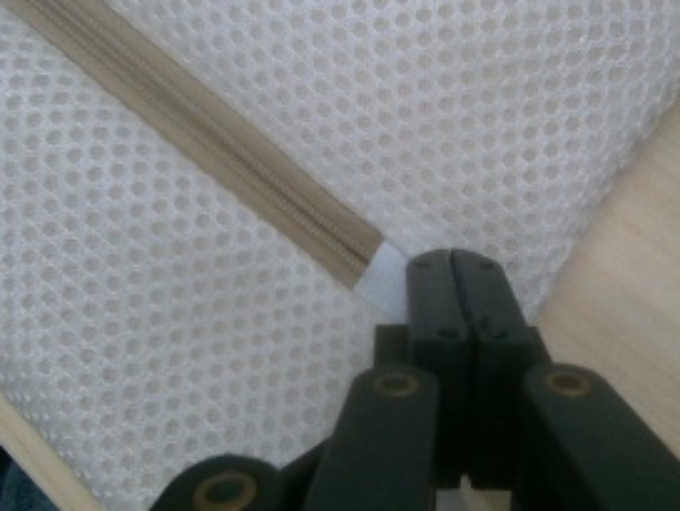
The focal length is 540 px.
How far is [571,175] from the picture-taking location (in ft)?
0.294

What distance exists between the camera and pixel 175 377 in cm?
9.6

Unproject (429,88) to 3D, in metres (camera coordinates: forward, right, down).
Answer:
(0.096, 0.016, -0.030)

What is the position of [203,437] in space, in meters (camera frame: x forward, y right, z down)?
(0.093, -0.023, 0.031)

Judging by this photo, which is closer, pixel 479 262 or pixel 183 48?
pixel 479 262

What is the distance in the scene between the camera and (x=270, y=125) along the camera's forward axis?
0.102 metres

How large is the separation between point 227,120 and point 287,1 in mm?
25

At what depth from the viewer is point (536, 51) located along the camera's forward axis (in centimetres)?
9.2

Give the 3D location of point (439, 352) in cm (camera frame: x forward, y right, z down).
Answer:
(6.9, 1.3, 1.3)

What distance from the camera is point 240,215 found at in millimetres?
99

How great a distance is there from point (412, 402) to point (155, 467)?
2.17 inches

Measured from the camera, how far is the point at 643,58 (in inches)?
3.50

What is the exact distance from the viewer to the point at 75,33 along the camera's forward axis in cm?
11.3

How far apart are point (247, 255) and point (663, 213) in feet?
0.268

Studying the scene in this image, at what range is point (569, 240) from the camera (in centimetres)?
9.0

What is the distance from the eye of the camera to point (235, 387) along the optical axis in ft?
0.307

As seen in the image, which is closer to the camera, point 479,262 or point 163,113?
point 479,262

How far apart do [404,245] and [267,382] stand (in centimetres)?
3.3

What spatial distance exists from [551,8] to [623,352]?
0.066 metres

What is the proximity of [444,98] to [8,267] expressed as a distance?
0.084 meters
